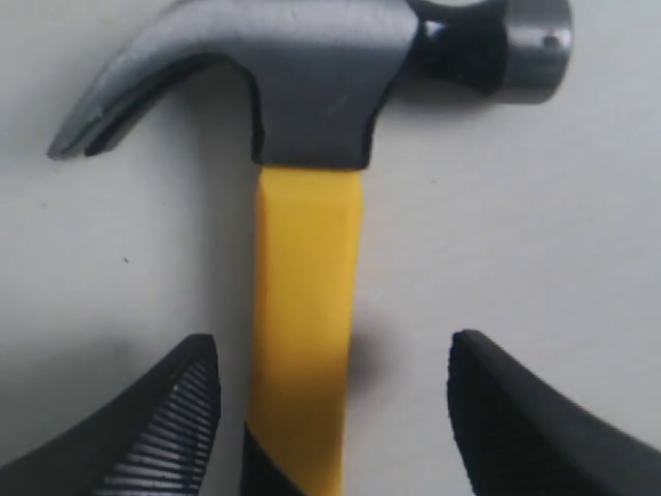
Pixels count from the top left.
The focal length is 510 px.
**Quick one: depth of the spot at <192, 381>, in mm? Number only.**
99

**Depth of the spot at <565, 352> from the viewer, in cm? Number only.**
14.3

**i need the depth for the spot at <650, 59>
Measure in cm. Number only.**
12.7

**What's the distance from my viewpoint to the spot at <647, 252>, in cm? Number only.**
13.7

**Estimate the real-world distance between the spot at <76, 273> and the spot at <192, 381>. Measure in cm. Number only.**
5.9

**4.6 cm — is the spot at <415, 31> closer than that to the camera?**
No.

